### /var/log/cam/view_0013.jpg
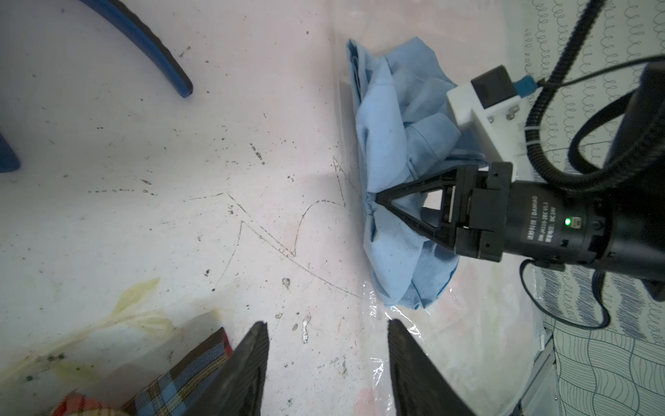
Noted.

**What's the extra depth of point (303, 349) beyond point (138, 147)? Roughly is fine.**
about 6 cm

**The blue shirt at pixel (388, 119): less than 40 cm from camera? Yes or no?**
yes

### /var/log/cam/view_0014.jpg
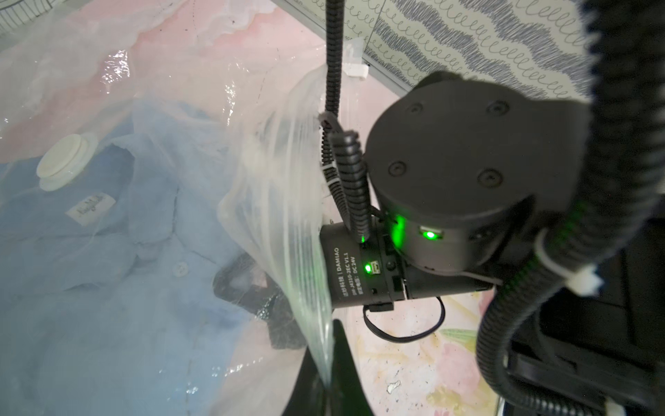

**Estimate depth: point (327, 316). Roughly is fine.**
about 9 cm

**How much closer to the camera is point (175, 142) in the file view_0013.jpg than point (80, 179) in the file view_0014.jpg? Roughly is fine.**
7 cm

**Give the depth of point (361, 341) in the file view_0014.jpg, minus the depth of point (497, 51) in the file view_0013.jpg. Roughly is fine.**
-17 cm

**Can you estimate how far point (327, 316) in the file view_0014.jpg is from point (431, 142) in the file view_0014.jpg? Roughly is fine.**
about 7 cm

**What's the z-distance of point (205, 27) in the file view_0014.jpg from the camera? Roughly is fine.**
about 34 cm

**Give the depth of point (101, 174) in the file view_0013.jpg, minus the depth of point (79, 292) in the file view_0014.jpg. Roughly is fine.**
-6 cm

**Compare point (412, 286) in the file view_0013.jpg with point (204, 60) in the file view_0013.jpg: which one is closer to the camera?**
point (204, 60) in the file view_0013.jpg

